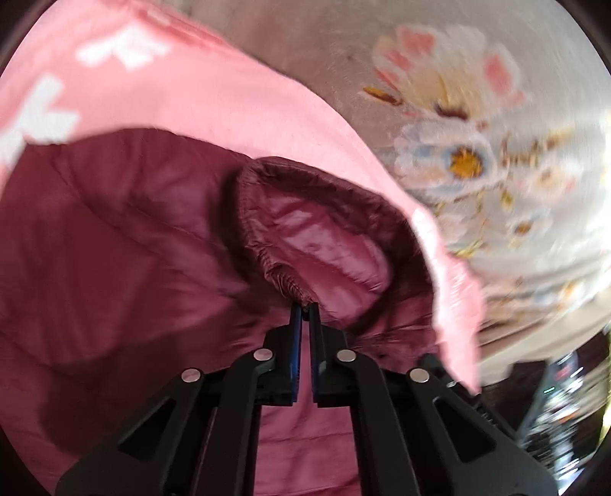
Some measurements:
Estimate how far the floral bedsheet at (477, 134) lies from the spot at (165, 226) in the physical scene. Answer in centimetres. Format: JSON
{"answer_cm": 39.2}
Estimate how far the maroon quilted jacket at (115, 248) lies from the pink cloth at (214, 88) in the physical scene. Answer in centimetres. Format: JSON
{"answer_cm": 18.3}
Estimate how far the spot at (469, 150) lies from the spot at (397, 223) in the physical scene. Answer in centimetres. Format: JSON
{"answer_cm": 21.4}
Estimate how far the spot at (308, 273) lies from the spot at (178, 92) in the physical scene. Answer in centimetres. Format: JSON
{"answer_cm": 20.8}
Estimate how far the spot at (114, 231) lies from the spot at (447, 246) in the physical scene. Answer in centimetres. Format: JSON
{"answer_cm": 66.4}
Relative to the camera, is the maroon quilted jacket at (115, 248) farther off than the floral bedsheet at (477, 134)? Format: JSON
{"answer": false}
